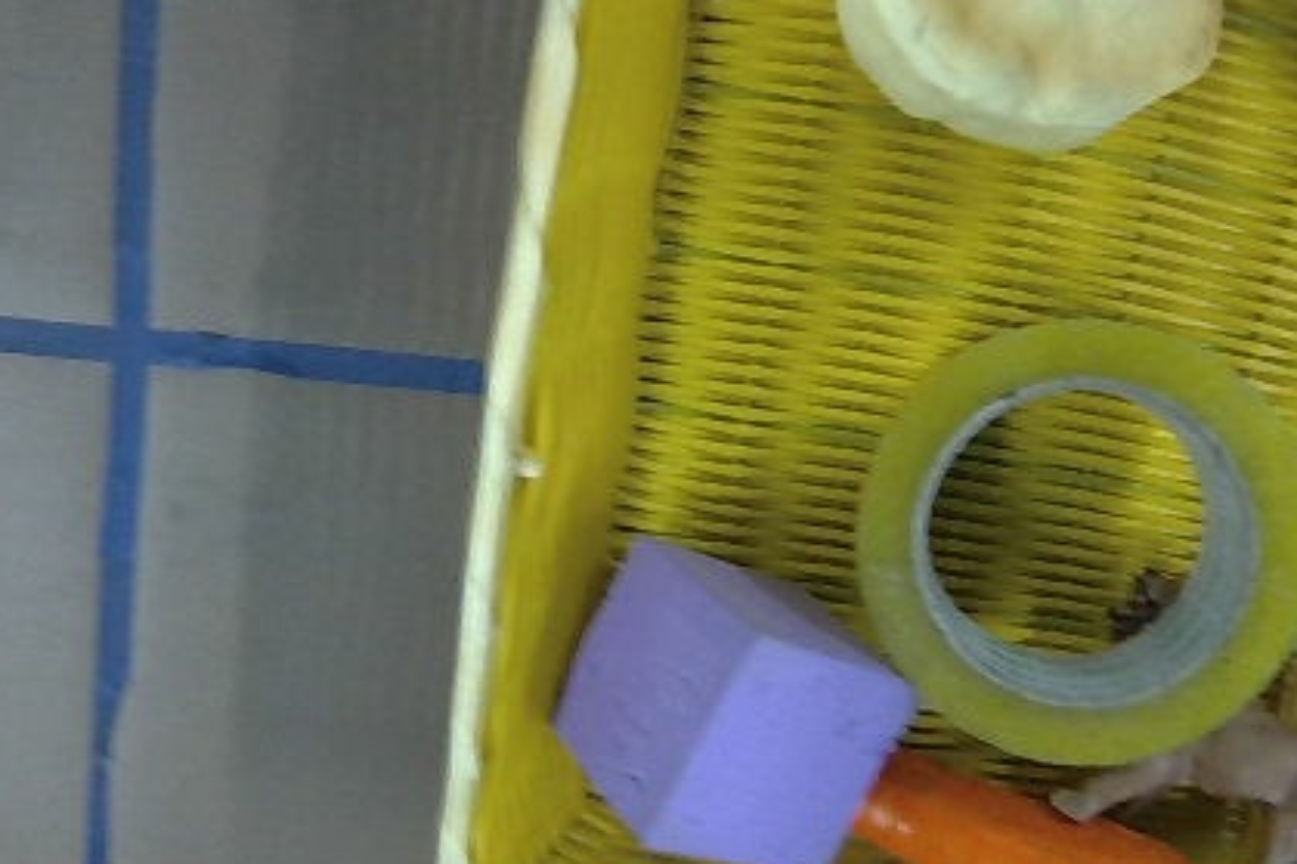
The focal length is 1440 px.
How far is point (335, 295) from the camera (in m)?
0.395
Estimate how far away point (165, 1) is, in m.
0.373
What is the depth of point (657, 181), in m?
0.387
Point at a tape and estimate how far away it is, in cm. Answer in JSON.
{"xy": [1134, 701], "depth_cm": 35.8}
